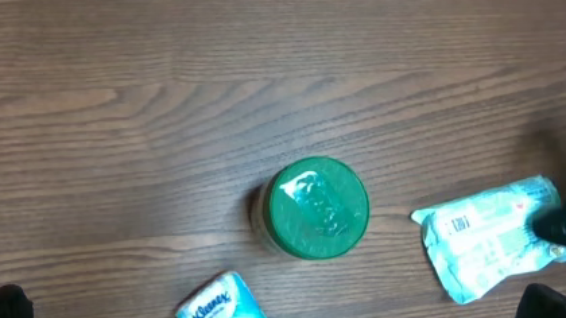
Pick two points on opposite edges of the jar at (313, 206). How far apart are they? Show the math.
Actual size ≈ 6.6 cm
Edge pixels: (293, 256), (332, 159)
Size in the image = √((332 − 293)² + (256 − 159)²) = 105 px
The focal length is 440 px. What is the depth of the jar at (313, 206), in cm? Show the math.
Depth = focal length × actual size ÷ size in the image = 440 × 6.6 ÷ 105 = 27.7 cm
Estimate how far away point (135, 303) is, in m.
0.33
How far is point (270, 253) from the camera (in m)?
0.35
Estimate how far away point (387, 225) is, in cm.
36.7
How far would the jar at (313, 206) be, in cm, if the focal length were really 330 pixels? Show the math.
Depth = focal length × actual size ÷ size in the image = 330 × 6.6 ÷ 105 = 20.7 cm
